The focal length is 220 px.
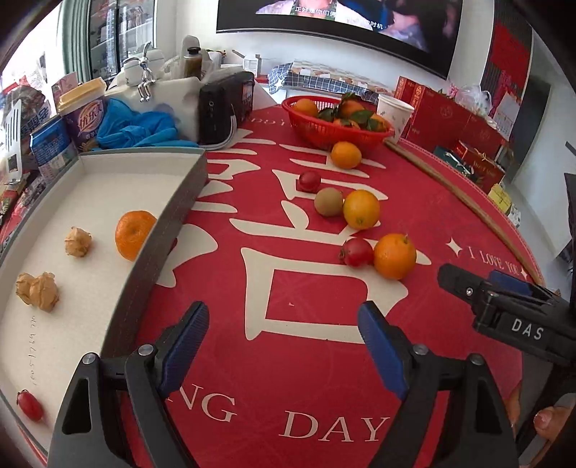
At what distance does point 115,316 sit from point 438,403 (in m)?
0.21

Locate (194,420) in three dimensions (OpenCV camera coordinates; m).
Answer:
(-0.049, 0.096, 0.086)

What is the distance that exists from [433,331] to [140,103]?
0.40 meters

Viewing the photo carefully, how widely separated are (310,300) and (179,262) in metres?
0.10

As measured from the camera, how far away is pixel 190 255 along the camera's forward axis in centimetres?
15.5

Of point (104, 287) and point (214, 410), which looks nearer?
point (214, 410)

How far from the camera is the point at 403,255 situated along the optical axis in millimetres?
139

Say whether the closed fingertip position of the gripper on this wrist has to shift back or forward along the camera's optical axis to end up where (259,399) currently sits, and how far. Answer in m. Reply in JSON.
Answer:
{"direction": "back", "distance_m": 0.030}

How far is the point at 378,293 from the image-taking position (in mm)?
150

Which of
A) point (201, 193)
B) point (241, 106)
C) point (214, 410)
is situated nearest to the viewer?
point (214, 410)

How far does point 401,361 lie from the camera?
0.202 ft

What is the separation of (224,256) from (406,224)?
7.07 inches

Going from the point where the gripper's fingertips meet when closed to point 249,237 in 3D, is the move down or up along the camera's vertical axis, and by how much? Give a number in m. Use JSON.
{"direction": "up", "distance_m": 0.042}

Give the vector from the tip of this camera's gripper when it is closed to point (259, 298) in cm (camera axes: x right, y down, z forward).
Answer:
(-1.4, 0.0, 1.0)

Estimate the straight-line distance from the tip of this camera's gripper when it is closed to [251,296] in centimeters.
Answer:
2.2

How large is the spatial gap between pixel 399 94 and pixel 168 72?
147.9cm

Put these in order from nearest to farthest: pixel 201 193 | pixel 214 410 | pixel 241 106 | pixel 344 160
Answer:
pixel 214 410 → pixel 201 193 → pixel 344 160 → pixel 241 106

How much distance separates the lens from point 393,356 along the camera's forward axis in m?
0.07

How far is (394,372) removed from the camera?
0.207 feet

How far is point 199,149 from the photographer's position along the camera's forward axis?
18.7 centimetres

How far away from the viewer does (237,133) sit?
29.6 cm

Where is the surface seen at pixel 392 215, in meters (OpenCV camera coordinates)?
(0.115, -0.032, 0.209)

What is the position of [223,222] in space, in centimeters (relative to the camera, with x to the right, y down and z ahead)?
(-4.9, -1.9, 17.9)

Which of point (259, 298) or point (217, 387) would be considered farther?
point (259, 298)

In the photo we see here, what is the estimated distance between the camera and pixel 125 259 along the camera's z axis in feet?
0.46

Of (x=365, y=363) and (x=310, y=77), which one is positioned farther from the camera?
(x=310, y=77)

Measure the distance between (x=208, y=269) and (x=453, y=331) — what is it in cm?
20.1
